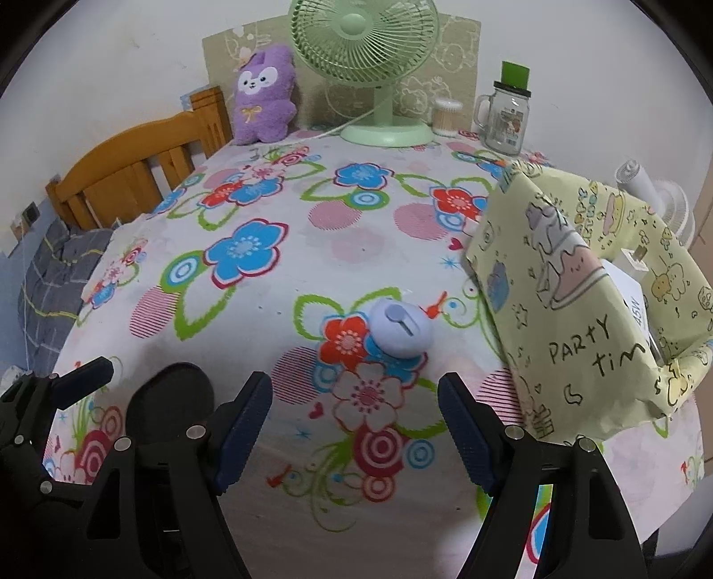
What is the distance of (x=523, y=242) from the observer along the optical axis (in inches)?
4.92

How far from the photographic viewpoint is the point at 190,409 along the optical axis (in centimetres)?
14.2

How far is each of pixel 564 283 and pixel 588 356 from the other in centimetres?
3.3

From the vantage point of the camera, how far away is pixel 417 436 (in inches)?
5.31

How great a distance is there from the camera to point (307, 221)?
259 mm

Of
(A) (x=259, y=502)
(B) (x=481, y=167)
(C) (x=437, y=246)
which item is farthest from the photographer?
(B) (x=481, y=167)

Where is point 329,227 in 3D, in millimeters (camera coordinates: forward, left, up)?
(250, 23, 72)

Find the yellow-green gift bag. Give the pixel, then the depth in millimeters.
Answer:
[579, 285], 83 millimeters

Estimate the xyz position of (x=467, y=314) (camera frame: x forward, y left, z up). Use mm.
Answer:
(183, -80, -7)

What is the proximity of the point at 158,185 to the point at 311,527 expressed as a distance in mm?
897

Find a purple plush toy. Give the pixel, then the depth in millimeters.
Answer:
[263, 98], 384 millimeters

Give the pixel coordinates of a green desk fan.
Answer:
[366,58]

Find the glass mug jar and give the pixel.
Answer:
(504,120)

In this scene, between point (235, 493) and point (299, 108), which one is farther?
point (299, 108)

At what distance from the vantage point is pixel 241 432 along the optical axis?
0.263 feet

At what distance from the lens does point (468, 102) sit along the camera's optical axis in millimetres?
436

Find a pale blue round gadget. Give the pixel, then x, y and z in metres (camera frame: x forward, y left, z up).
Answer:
(401,330), at (0.166, -0.029, -0.016)

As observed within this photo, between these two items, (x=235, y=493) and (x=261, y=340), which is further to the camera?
(x=261, y=340)

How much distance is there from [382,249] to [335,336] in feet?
0.297

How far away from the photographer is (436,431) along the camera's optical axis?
0.443 ft

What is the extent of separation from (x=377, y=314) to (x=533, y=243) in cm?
10.3

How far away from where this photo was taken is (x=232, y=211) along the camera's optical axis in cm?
28.5
